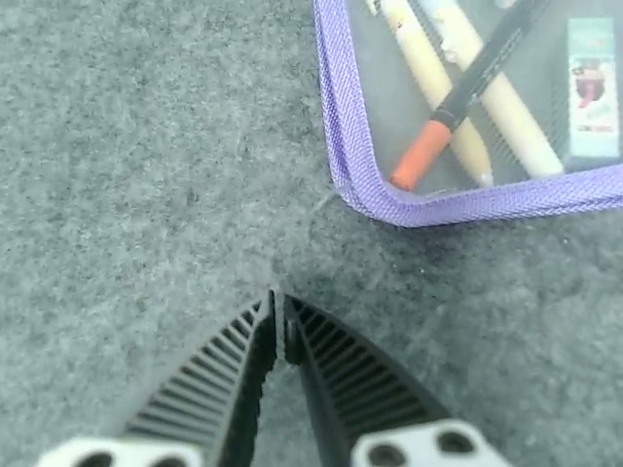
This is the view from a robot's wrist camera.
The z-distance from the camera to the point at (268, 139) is 17.0 cm.
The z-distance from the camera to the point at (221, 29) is 18.3 cm.
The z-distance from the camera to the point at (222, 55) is 18.0 cm.
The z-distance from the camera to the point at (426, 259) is 16.0 cm.
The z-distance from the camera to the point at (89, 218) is 15.9 cm.
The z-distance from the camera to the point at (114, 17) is 18.2 cm.
